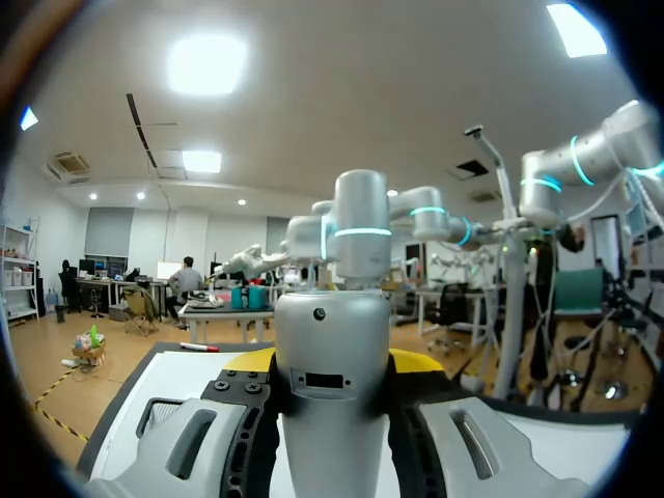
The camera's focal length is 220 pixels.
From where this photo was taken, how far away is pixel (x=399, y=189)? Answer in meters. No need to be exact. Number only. 3.8
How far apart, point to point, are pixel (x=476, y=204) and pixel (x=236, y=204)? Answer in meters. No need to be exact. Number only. 5.3
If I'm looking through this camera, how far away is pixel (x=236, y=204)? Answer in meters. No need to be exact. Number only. 4.3
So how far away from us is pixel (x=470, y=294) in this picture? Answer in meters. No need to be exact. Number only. 2.4
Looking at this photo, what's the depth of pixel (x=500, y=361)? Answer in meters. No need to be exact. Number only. 0.8
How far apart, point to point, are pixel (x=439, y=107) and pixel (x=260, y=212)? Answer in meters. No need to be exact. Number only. 4.3
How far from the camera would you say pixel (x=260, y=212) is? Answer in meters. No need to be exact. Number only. 4.9
